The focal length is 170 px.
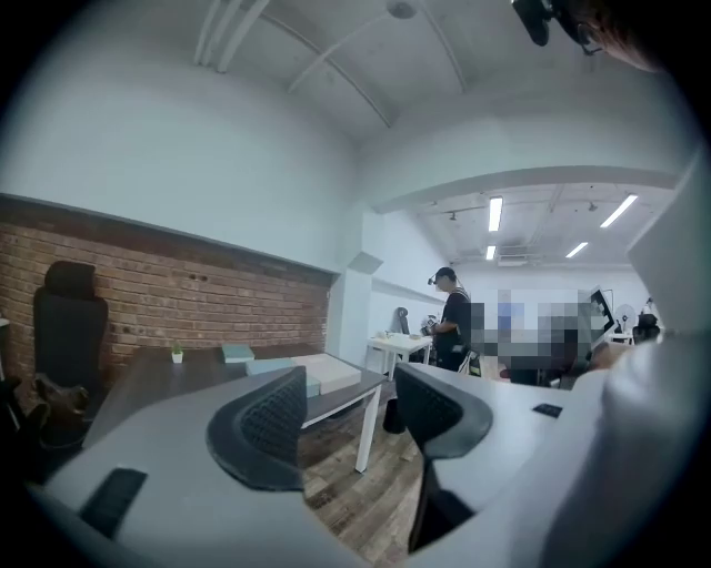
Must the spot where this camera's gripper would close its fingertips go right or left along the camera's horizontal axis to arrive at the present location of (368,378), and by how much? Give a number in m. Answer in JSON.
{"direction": "right", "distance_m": 0.086}

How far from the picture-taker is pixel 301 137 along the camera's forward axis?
46.56 inches

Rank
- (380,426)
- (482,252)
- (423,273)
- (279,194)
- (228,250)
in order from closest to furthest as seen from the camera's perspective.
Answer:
(228,250) < (279,194) < (380,426) < (423,273) < (482,252)

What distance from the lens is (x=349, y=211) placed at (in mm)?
1598

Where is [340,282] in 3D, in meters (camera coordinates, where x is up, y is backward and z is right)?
(0.018, -1.556, -0.096)

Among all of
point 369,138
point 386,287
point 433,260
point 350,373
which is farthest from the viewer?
point 433,260

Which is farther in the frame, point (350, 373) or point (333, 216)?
point (333, 216)

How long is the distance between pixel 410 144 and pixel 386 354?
271.9 centimetres

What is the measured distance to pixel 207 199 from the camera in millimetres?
727

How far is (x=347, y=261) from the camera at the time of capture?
1.531m

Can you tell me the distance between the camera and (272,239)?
1062mm

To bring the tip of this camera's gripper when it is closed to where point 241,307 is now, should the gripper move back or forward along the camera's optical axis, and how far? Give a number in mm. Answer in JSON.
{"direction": "forward", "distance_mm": 910}

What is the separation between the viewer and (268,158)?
0.988 m

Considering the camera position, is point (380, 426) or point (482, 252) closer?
point (380, 426)

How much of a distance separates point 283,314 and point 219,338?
1.643 ft

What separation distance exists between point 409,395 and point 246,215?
3.912ft

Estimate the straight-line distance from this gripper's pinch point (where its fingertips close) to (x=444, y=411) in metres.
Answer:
0.065

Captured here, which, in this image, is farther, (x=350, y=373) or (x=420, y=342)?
(x=420, y=342)

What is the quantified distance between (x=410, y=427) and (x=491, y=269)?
6.482 m

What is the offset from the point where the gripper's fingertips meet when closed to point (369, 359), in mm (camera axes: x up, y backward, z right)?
(-973, -2031, 244)

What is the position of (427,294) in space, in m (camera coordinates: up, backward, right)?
(-0.231, -3.543, 1.704)

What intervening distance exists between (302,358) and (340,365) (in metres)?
0.215

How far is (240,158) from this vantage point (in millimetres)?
838

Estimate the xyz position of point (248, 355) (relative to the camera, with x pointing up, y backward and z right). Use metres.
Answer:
(-0.411, -0.834, -0.587)

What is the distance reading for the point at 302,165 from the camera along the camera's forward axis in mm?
1217

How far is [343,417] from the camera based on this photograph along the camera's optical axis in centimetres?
139.2

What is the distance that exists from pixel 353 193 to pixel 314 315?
53.59 inches
